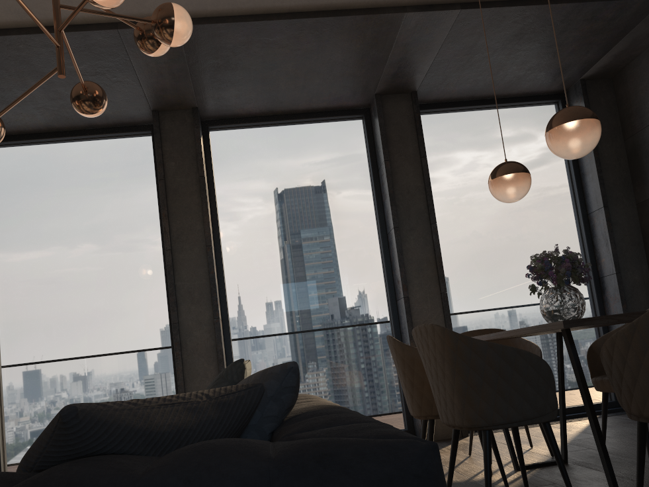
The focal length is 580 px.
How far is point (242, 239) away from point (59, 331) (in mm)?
1708

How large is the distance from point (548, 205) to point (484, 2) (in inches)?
82.7

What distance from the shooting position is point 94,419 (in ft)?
3.30

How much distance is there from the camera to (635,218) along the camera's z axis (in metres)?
5.29

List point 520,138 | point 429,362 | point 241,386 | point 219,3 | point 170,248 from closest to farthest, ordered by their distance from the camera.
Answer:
point 241,386
point 429,362
point 219,3
point 170,248
point 520,138

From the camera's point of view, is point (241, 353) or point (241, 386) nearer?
point (241, 386)

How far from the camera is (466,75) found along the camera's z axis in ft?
16.9

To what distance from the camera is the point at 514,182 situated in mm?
3330

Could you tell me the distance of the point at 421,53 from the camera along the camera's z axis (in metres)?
4.69

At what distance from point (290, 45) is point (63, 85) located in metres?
1.72

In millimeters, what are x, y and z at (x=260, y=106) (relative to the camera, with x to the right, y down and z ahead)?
(-559, -1180, 5214)

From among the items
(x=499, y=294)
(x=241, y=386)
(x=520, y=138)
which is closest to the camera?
(x=241, y=386)

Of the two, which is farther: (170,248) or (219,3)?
(170,248)

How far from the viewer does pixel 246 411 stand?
4.32 ft

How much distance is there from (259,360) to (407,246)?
160 cm

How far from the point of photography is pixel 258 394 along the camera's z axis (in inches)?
53.5

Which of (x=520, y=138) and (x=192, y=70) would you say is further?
(x=520, y=138)

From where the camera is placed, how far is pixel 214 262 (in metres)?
4.88

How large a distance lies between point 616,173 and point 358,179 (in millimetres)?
2323

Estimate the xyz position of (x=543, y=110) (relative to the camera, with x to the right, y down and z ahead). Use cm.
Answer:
(209, -126, 573)

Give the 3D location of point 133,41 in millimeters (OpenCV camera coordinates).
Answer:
(-1277, -1342, 4036)

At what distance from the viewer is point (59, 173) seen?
5114 millimetres

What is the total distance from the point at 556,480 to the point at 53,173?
4.54 meters
